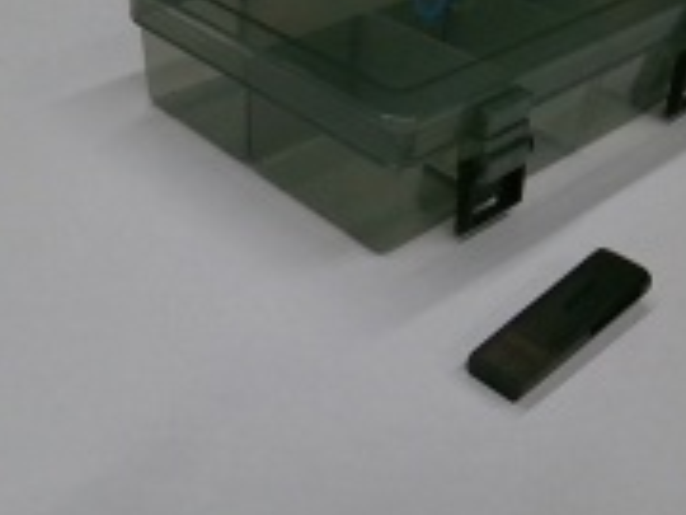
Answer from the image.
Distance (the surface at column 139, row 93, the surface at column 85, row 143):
41 mm
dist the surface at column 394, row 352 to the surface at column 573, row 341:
45 mm
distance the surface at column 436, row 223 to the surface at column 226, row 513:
121 mm
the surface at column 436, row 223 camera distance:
261 mm
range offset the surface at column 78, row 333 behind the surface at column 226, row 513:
41 mm
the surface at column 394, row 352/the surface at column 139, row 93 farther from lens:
The surface at column 139, row 93
